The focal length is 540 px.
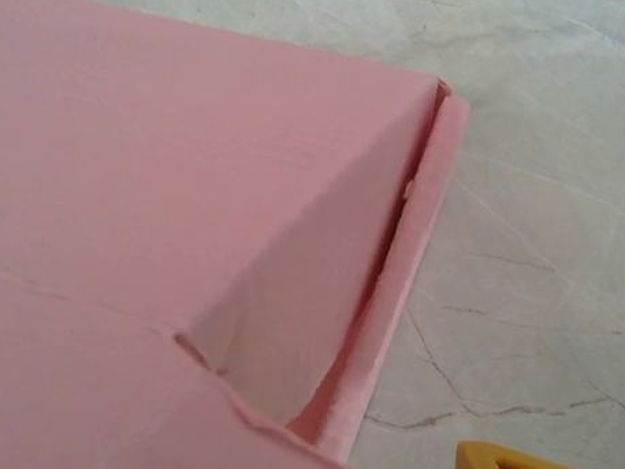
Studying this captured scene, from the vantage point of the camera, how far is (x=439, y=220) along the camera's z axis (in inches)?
6.15

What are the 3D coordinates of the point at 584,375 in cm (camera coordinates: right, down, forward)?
(7.0, 3.6, 13.1)

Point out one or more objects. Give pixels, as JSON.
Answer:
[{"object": "side wall", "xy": [394, 285]}]

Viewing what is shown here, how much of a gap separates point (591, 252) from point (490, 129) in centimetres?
4.9

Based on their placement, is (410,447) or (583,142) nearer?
(410,447)

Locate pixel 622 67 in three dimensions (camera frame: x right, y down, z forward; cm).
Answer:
(9.9, -5.3, 16.7)

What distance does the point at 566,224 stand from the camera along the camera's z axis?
0.488 feet

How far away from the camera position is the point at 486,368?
0.136m

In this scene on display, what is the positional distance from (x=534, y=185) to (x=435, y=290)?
0.044 meters

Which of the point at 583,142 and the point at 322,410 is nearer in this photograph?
the point at 322,410

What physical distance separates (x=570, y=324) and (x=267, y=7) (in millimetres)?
152

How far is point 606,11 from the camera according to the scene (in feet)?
0.581

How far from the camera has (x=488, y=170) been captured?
16.0 cm

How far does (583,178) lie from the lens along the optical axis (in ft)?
0.504

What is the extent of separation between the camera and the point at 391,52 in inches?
7.28

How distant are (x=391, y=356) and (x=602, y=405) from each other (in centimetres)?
5.5

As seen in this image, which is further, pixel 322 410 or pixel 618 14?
pixel 618 14

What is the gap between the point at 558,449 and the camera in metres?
0.125
